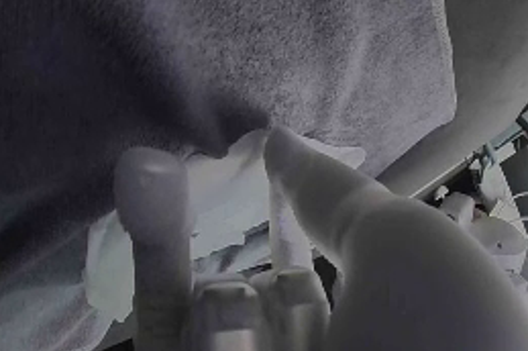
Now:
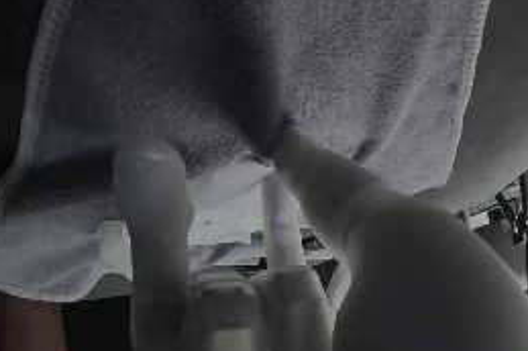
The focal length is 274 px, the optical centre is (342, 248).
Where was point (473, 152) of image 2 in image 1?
[476, 68]
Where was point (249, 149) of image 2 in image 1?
[191, 145]
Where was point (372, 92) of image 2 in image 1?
[307, 18]
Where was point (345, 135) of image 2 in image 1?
[297, 89]
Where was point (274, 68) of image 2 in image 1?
[162, 35]
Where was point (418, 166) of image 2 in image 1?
[414, 101]
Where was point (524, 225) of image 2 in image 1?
out of view
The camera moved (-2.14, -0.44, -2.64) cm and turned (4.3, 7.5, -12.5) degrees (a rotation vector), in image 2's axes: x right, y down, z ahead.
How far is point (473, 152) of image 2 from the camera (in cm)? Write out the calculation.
Same point in image 1: (476, 68)
Lens distortion: too large to triangulate
Depth ~ 24.0 cm
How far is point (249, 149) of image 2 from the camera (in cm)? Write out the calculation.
Same point in image 1: (191, 145)
Lens distortion: too large to triangulate
Depth ~ 11.6 cm
